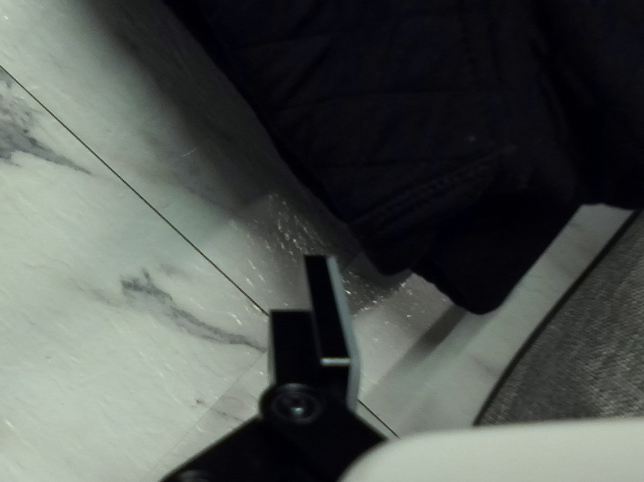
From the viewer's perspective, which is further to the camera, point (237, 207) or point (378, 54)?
point (237, 207)

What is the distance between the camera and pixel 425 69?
199 millimetres

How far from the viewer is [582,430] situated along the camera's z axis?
3.25 inches

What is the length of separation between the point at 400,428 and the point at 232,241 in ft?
0.42

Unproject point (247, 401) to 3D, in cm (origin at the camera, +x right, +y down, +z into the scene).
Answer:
(-3.4, 7.2, 30.2)

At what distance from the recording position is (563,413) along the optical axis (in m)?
0.29

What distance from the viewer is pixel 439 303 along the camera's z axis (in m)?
0.33

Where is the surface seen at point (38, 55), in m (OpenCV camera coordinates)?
(-0.107, -0.070, 0.248)

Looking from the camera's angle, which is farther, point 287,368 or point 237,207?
point 237,207

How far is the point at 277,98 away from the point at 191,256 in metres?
0.10

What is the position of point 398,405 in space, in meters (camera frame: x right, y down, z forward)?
(0.036, 0.079, 0.329)

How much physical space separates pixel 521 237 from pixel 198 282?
0.13 m

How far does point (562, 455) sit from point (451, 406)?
270 mm

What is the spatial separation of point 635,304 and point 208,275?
17.6cm

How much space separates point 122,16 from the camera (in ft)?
0.84

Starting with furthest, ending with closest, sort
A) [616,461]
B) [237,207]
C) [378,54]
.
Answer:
1. [237,207]
2. [378,54]
3. [616,461]

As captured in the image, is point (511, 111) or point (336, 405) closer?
point (336, 405)

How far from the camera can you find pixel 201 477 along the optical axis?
9.5 cm

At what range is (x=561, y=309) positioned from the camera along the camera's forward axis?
337 mm

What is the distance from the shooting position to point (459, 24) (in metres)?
0.20

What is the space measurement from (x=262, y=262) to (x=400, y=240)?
0.331 feet

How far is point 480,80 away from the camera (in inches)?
7.87

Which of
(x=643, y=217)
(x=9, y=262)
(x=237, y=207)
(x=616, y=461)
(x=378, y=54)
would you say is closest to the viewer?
(x=616, y=461)
